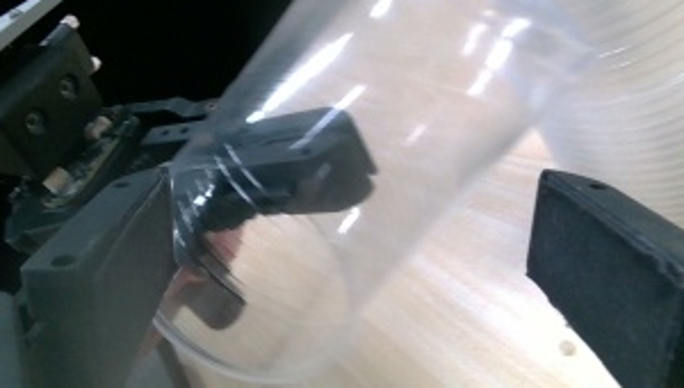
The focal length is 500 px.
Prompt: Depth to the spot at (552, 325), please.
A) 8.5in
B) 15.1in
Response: A

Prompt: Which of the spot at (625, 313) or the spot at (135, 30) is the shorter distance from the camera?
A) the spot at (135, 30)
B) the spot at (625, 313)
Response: B

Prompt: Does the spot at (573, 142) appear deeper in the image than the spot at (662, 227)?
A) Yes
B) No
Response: A

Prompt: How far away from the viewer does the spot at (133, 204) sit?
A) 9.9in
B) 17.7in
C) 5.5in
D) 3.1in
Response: D

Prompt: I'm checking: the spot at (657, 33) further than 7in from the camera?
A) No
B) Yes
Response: A

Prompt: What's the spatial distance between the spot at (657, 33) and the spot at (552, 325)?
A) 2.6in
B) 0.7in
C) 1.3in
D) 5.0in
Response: D

